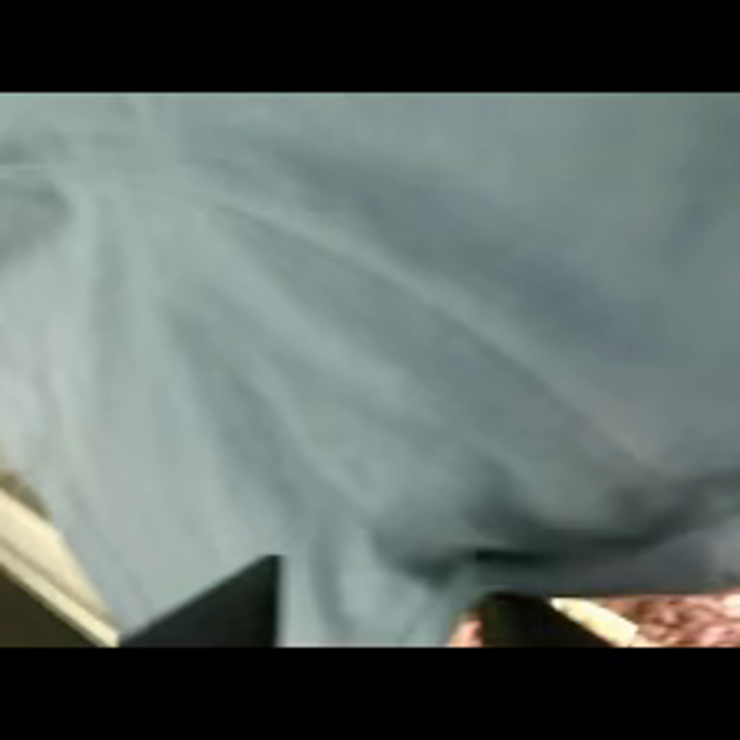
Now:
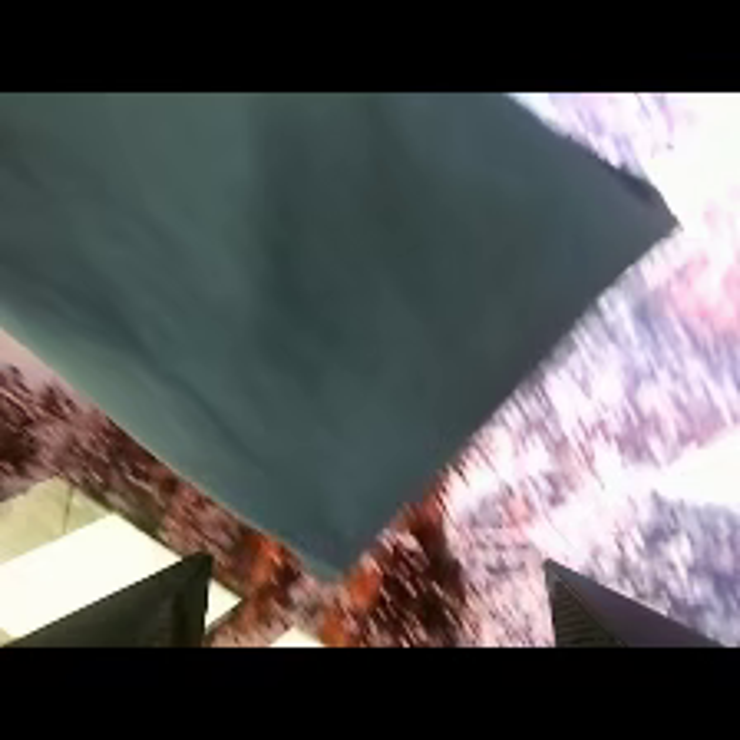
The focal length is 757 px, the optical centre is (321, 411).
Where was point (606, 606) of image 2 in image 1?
on the gripper
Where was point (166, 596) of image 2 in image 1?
on the gripper
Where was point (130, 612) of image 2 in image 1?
on the gripper
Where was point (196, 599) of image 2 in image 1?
on the gripper
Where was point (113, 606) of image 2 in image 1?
on the gripper
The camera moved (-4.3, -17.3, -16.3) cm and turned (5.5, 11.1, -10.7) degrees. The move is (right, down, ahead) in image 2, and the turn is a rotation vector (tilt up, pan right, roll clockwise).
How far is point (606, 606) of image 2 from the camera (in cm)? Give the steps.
Match in image 1: it moves with the camera, so can't triangulate
Estimated depth ≈ 15.7 cm
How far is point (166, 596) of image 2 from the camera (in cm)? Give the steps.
Match in image 1: it moves with the camera, so can't triangulate
Estimated depth ≈ 15.9 cm
